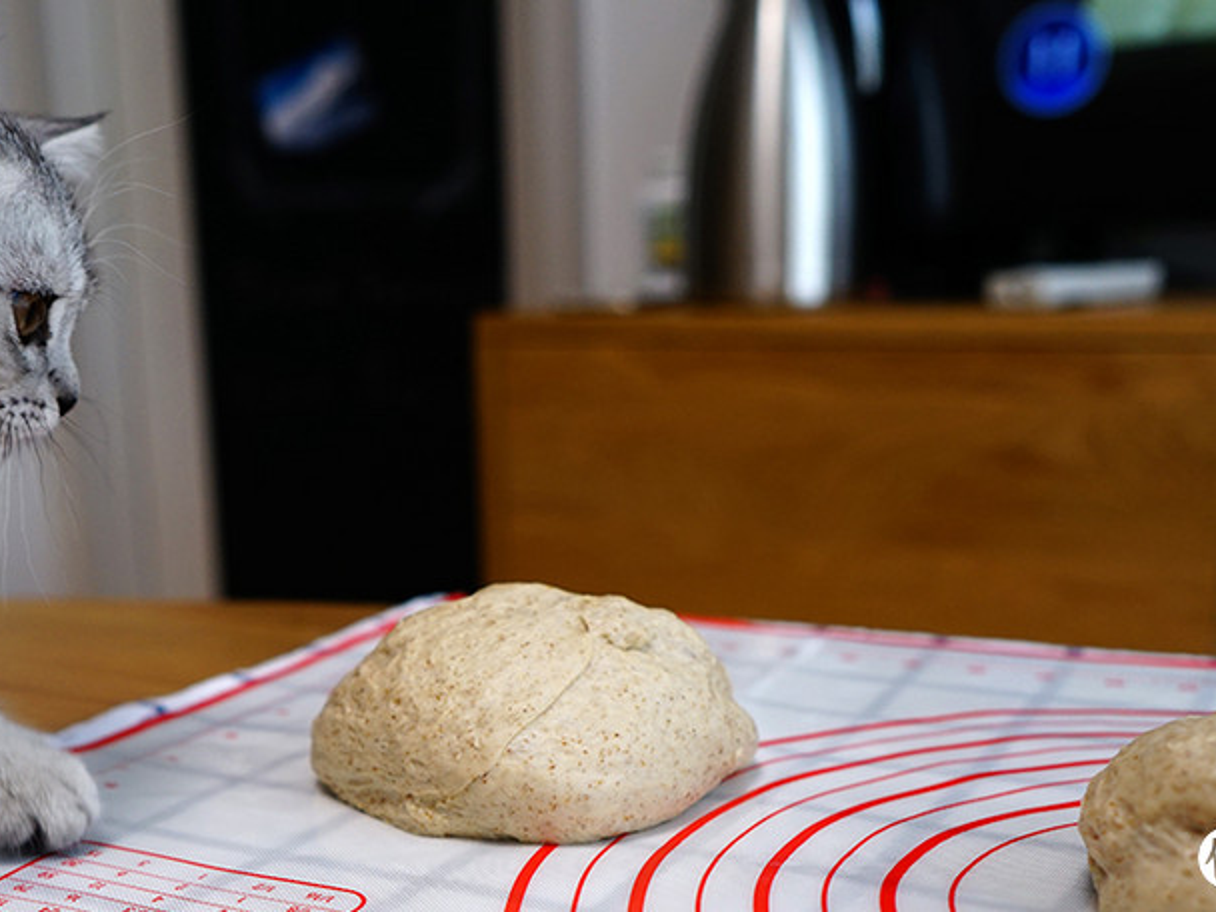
Q: What would the dough ball seen at (x=533, y=719) measure tip to tip?
A) 0.105m
B) 0.491m
C) 0.227m
D) 0.049m
A: A
